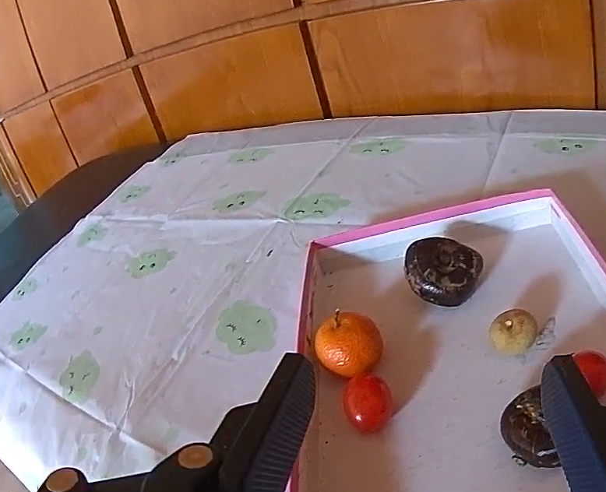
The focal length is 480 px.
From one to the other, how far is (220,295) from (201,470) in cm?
33.1

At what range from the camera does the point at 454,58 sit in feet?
1.772

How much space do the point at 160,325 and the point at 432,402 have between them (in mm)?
246

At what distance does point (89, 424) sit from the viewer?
12.79 inches

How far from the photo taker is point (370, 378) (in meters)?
0.249

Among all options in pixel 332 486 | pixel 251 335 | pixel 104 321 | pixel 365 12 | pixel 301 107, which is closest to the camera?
pixel 332 486

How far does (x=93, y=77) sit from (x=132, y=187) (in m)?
0.366

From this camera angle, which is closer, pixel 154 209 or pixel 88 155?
pixel 154 209

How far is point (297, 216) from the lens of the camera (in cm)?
46.4

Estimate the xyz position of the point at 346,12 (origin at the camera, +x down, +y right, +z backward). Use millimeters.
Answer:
(-305, 43, -573)

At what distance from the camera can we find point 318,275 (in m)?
0.359

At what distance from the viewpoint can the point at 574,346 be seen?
239 millimetres

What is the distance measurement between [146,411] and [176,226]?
0.261 metres

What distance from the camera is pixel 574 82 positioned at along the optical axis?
0.479 meters

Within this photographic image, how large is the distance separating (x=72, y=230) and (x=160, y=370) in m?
0.410

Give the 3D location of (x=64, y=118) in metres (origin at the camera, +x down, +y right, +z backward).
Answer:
(-0.294, -0.601, -1.039)

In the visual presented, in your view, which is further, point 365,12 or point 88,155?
point 88,155

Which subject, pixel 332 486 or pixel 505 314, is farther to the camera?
pixel 505 314

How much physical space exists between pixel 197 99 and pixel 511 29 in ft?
1.729

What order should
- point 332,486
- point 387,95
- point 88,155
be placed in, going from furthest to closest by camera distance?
point 88,155, point 387,95, point 332,486

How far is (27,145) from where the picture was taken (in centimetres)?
122.3

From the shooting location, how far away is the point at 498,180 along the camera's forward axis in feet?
1.335

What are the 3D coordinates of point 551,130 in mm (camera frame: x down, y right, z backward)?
(-126, 261, -452)
